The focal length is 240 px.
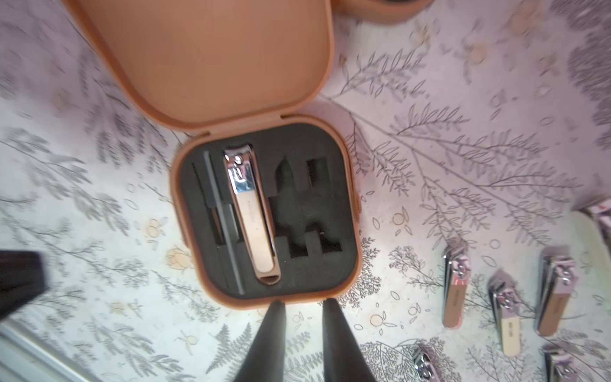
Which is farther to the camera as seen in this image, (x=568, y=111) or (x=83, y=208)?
(x=83, y=208)

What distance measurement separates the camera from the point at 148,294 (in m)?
0.18

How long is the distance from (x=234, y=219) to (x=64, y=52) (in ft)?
0.49

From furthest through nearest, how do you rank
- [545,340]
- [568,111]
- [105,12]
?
1. [545,340]
2. [568,111]
3. [105,12]

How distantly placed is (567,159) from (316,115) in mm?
149

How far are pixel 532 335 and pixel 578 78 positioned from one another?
155 mm

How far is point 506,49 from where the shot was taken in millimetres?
128

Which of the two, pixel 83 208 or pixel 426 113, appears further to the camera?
pixel 83 208

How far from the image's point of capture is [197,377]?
0.20 m

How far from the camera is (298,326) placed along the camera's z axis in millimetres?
181

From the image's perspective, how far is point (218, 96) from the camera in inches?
4.99

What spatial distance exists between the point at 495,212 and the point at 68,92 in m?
0.29

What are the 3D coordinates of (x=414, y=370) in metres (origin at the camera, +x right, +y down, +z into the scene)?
(0.081, 0.125, 0.182)

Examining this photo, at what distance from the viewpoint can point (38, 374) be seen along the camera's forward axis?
0.692 feet

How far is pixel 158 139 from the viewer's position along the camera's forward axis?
156mm

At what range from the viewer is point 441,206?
0.494 feet

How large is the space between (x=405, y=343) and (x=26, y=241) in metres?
0.30

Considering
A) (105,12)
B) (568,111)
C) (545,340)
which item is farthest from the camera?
(545,340)

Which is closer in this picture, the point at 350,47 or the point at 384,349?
the point at 350,47

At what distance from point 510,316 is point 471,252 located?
0.04m

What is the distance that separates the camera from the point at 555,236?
0.15 metres

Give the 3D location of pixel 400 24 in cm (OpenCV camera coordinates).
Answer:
(5.2, -8.6, 12.9)

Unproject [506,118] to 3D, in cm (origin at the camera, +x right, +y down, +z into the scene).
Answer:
(11.5, -3.9, 13.6)
